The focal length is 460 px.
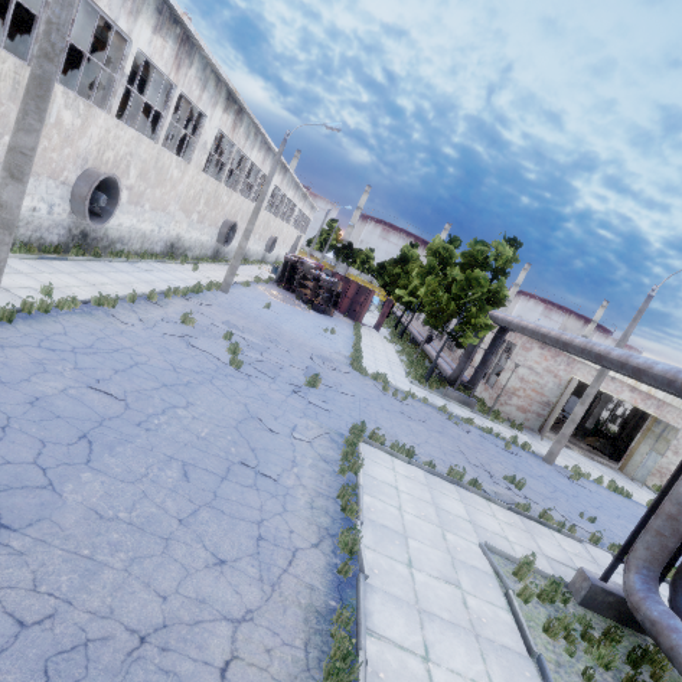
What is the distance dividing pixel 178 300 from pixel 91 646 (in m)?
16.0

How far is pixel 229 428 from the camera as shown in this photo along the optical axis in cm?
1000

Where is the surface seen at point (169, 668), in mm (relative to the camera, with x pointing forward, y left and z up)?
(4382, 1711, -3268)

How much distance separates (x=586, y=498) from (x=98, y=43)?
90.8 feet

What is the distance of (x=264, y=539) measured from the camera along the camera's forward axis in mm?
6932

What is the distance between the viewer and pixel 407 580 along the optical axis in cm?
761

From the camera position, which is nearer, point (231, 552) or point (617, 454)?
point (231, 552)

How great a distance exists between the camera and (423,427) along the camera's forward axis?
17453 millimetres

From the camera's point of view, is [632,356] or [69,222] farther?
[69,222]

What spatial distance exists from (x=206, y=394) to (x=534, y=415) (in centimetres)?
2271

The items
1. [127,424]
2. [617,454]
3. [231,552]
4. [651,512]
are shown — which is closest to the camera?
[231,552]

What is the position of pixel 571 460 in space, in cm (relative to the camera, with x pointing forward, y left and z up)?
(2478, -1240, -651)

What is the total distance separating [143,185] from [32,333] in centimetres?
1361

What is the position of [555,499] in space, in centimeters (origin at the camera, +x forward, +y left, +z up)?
(1629, -764, -569)

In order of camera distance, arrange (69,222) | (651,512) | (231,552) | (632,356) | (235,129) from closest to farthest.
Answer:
(231,552), (651,512), (632,356), (69,222), (235,129)

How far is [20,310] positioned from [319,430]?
25.5 ft

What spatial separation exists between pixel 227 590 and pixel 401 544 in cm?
402

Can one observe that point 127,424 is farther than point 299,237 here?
No

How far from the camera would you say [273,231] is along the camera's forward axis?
53143mm

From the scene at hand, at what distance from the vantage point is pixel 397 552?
828 cm

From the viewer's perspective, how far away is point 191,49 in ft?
67.7

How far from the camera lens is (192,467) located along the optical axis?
25.9ft

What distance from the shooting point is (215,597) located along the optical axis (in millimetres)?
5464
